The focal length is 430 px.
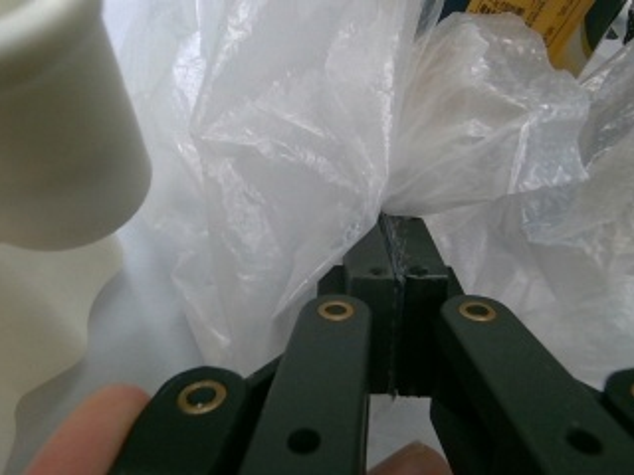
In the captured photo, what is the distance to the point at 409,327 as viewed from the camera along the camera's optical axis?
77mm

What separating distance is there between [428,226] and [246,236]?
0.138 feet

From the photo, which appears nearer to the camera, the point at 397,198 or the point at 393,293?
the point at 393,293

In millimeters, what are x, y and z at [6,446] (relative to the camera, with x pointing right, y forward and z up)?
(-61, 87, -41)

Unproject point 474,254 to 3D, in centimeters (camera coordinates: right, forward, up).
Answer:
(3.8, 10.1, -0.4)

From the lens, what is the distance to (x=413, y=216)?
99 mm

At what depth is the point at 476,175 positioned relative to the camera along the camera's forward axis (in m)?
0.097

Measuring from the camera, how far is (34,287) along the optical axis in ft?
0.227

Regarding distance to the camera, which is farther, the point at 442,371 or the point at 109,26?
the point at 109,26

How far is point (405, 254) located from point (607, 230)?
6.1cm

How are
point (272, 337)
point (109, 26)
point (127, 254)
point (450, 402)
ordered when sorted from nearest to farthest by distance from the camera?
point (450, 402)
point (272, 337)
point (127, 254)
point (109, 26)

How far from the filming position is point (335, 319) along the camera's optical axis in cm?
6.7

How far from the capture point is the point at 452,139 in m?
0.098

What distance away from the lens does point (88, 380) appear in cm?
9.5

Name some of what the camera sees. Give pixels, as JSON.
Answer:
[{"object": "clear plastic bag", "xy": [314, 149]}]

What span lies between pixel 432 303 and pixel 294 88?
0.059 meters

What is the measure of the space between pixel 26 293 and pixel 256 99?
0.199 ft

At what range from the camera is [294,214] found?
3.65 inches
